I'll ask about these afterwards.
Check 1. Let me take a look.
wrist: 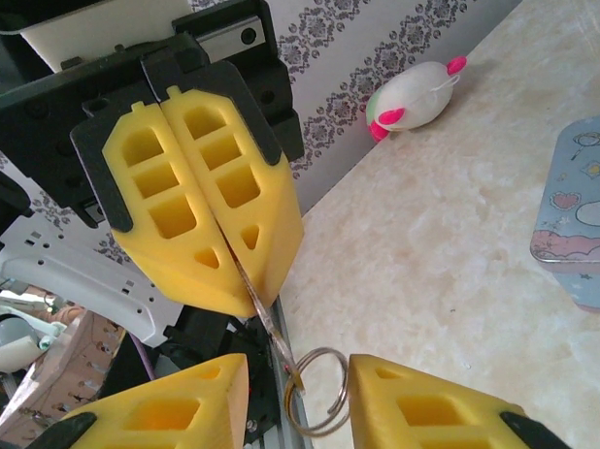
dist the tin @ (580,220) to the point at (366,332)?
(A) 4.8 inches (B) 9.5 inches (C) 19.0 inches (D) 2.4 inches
B
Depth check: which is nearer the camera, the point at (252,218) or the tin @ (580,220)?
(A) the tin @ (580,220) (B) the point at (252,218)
B
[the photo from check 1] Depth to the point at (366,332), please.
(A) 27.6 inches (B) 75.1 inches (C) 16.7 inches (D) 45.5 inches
C
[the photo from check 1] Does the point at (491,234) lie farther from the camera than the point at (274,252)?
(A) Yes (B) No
A
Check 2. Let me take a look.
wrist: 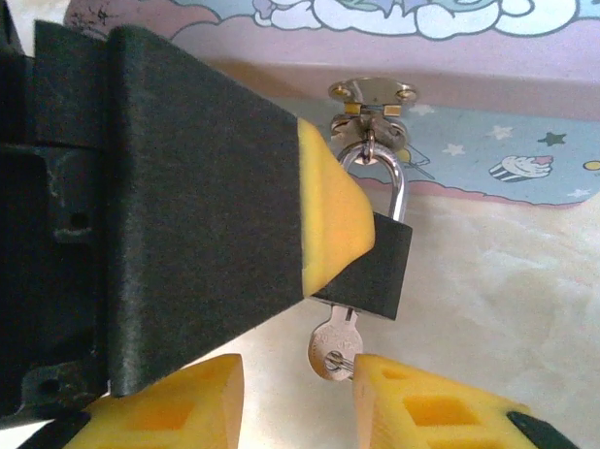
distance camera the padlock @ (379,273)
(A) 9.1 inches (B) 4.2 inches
B
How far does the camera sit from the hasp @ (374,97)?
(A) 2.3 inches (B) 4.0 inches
B
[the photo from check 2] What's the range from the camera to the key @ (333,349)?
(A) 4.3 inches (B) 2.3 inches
A
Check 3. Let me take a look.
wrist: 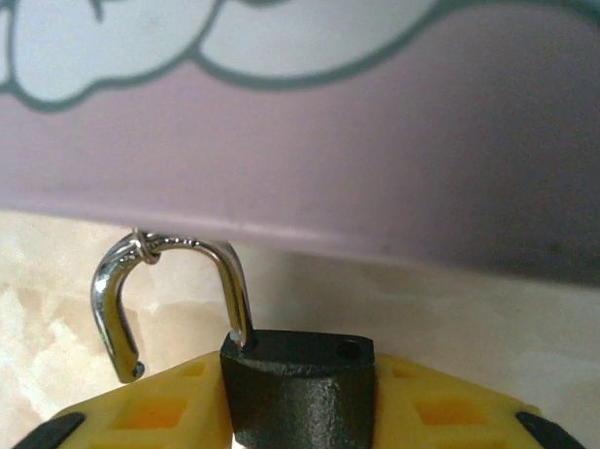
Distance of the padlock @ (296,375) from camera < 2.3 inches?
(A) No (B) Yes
A
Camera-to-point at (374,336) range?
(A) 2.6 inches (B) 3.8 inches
B
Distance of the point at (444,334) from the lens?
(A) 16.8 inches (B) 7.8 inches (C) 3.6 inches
C
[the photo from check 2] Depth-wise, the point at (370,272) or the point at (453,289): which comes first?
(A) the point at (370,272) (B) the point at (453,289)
A
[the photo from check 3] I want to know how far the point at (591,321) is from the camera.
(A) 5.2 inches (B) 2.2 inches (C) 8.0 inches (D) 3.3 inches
D
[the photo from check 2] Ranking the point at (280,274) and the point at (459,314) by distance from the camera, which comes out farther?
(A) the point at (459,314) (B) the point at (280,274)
A
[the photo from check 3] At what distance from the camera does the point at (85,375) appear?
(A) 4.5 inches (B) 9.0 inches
A
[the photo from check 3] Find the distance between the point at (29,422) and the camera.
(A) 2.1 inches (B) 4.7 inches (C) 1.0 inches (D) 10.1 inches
B
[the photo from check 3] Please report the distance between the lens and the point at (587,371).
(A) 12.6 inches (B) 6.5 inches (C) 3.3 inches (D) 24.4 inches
C
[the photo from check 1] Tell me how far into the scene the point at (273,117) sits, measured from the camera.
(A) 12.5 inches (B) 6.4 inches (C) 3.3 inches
B
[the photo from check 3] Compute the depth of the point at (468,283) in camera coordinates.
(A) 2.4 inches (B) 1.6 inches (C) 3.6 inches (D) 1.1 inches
C
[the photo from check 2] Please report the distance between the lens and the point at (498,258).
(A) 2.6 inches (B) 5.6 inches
B
